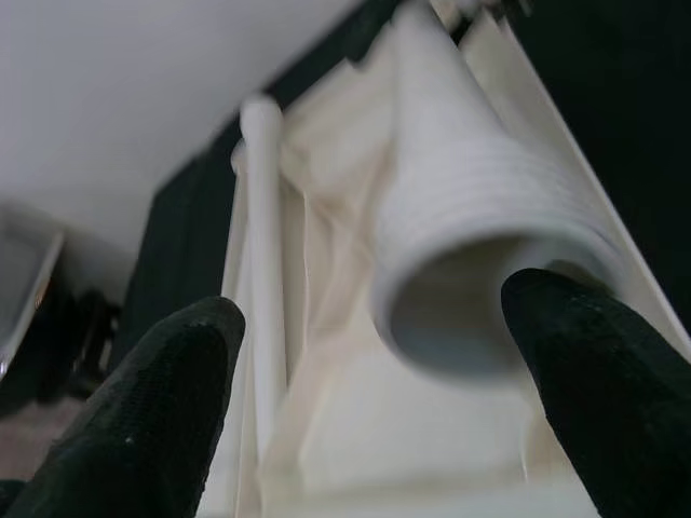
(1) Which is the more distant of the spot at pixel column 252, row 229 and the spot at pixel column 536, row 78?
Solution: the spot at pixel column 252, row 229
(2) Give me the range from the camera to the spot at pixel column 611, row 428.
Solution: about 2.5 inches
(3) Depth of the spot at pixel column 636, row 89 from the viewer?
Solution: about 11.0 inches
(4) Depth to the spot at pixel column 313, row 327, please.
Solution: about 14.0 inches
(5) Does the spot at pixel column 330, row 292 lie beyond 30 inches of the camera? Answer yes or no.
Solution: no
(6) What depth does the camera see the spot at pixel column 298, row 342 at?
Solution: about 14.7 inches
